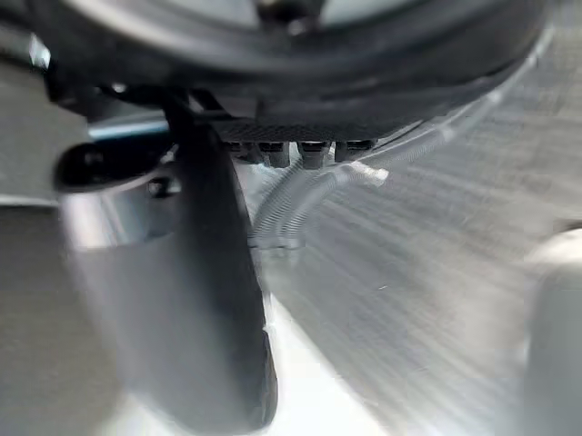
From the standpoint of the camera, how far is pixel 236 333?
0.067 metres

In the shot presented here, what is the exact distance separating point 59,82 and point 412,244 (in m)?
0.132

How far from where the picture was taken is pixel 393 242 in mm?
136

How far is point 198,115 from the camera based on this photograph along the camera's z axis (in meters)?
0.062

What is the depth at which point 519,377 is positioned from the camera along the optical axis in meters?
0.095

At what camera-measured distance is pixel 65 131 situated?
10.0 cm

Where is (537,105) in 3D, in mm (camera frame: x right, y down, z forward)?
(83, -40, 93)

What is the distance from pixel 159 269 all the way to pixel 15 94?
0.088m

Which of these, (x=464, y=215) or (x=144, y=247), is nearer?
(x=144, y=247)

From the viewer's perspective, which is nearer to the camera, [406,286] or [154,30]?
[154,30]

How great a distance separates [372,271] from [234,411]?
0.096m

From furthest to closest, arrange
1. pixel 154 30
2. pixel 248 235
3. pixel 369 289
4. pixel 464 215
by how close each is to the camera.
pixel 369 289, pixel 464 215, pixel 248 235, pixel 154 30

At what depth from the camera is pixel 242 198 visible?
2.83 inches

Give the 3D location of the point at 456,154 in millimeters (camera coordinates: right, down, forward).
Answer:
(64, -27, 109)

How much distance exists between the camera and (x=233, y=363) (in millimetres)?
69

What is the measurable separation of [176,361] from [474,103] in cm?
12.6

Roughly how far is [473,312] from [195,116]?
0.123 meters

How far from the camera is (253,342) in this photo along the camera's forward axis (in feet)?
0.234

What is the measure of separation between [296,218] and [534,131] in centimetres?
12.8

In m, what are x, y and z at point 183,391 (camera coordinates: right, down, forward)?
(-0.027, 0.041, 0.067)

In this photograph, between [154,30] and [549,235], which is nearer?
[154,30]

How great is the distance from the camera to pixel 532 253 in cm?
9.5

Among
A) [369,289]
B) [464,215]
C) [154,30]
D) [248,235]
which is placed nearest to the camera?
[154,30]
